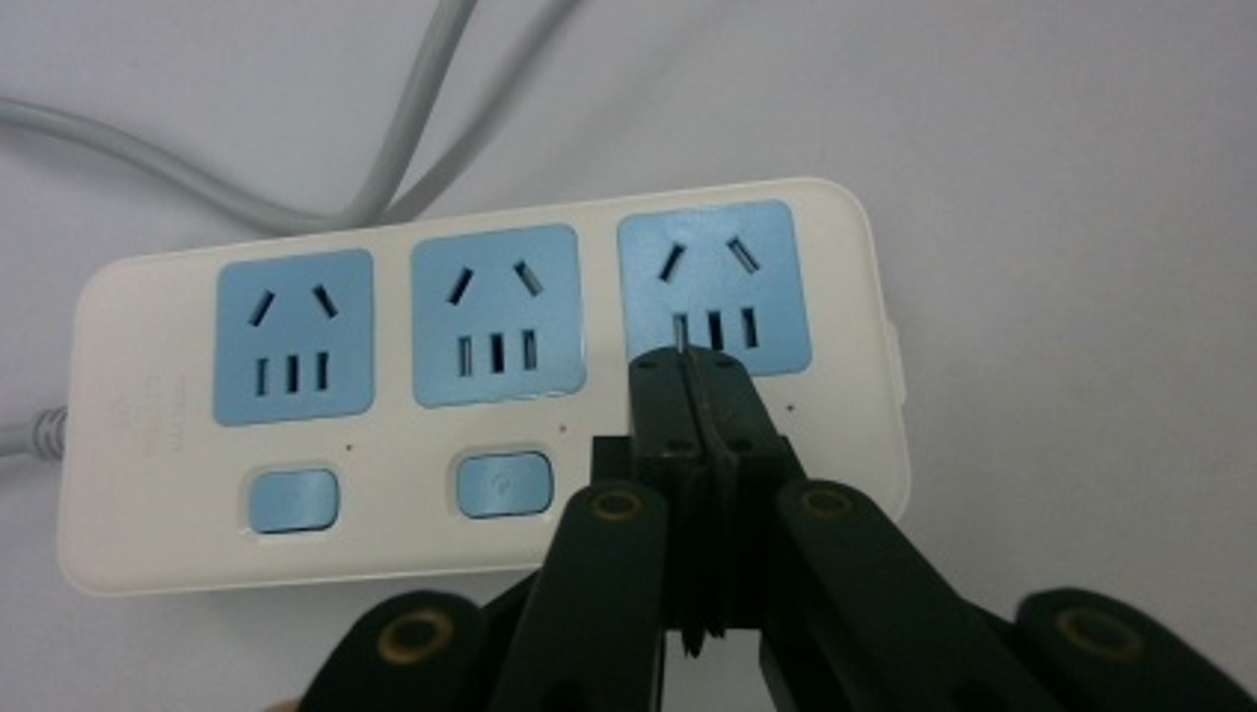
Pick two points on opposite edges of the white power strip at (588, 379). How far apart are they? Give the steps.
True size ≈ 16.5 cm
Endpoints: (69, 440), (894, 344)
Size in pixels = √((894 − 69)² + (440 − 344)²) = 831 px
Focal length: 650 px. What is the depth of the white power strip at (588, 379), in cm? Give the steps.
Distance = focal length × true size ÷ size in pixels = 650 × 16.5 ÷ 831 = 12.9 cm
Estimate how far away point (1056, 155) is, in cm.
15.5
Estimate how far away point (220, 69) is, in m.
0.179
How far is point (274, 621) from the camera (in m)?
0.149
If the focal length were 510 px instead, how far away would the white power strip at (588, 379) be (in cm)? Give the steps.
Distance = focal length × true size ÷ size in pixels = 510 × 16.5 ÷ 831 = 10.1 cm
